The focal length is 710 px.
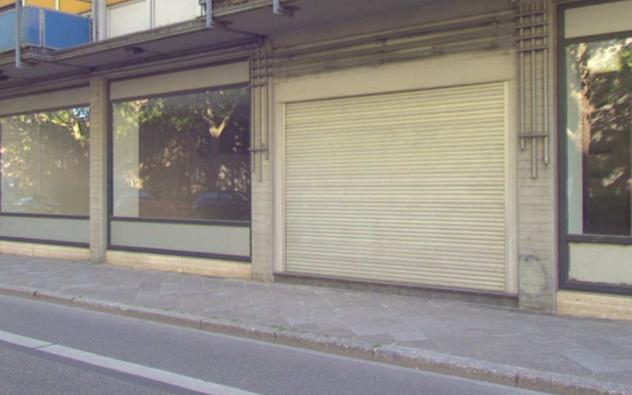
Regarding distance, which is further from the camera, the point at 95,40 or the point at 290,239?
the point at 95,40

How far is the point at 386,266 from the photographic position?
31.0 ft

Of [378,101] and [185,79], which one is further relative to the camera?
[185,79]

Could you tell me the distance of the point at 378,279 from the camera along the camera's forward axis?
9.52 m

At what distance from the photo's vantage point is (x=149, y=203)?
1879 centimetres

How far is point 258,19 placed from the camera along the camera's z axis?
30.5 feet

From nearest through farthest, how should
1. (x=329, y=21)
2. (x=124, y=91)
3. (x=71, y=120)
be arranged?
(x=329, y=21) < (x=124, y=91) < (x=71, y=120)

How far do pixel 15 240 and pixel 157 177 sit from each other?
5.20 meters

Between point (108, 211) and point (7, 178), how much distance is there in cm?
409

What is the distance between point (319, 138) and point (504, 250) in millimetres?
2935

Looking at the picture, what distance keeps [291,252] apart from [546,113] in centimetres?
401

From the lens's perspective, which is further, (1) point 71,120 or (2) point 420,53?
(1) point 71,120

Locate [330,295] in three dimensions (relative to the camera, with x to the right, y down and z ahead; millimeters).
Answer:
(172, 1255, 9539)

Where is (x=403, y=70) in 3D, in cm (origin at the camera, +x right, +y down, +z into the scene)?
(110, -158, 922)

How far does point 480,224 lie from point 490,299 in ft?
2.79

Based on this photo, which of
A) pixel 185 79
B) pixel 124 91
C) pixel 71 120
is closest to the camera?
pixel 185 79

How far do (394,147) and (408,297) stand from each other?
187 centimetres

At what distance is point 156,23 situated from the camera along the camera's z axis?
39.3ft

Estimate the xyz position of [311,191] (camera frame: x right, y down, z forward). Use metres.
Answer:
(-0.08, -0.09, 10.12)

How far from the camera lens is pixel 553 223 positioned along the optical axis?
321 inches

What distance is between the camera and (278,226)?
10.4 meters

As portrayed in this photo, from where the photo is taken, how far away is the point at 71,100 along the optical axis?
13.4 m

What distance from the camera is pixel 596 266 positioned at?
799cm
